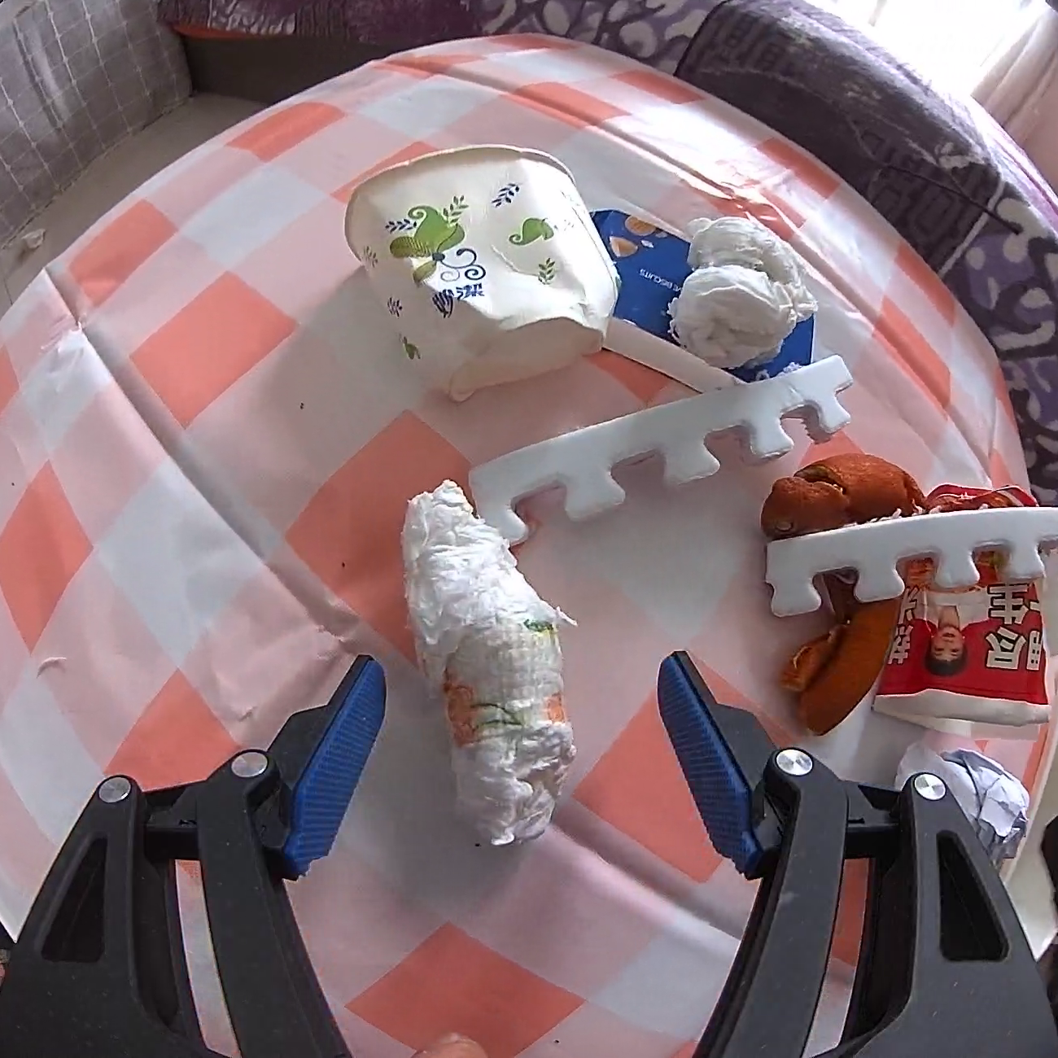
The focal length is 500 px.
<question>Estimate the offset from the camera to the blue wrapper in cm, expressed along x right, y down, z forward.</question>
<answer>(4.2, -9.5, 15.5)</answer>
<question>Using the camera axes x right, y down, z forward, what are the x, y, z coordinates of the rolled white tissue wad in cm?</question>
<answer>(-0.7, 2.7, 10.3)</answer>
